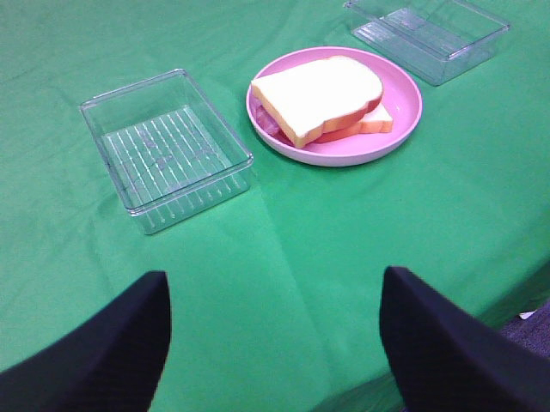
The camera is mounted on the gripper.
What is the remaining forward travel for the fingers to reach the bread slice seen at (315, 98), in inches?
15 in.
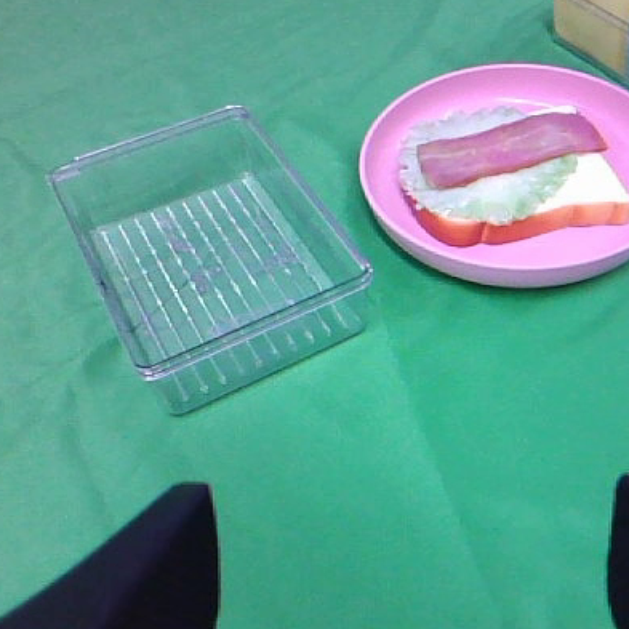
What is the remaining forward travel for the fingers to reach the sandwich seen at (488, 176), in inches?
16 in.
